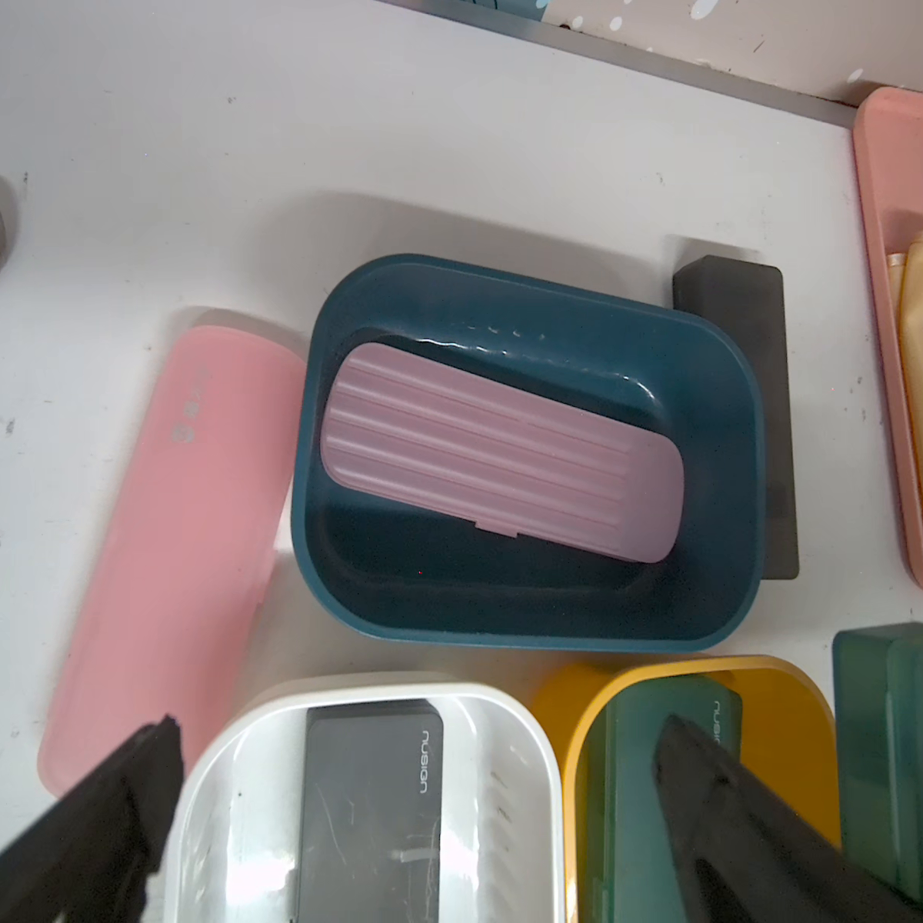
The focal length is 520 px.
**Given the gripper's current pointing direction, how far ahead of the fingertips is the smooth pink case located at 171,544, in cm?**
It's 14.4cm.

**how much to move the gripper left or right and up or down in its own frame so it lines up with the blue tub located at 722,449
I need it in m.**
The alignment correction needed for the blue tub located at 722,449 in the end effector's frame is 0.173m to the right and 0.044m down.

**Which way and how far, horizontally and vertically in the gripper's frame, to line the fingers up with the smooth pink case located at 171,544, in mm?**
In the tool frame, pointing the fingers straight at the smooth pink case located at 171,544 calls for a shift of 121mm to the left and 64mm down.

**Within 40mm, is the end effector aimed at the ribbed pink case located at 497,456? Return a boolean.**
False

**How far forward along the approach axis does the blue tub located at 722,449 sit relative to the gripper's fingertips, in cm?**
Close to 20.1cm.

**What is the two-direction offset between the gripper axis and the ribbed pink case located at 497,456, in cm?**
The alignment correction needed for the ribbed pink case located at 497,456 in the end effector's frame is 4.2cm to the right and 4.2cm down.

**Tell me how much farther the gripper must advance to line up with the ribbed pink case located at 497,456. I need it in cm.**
18.8cm along the approach axis.

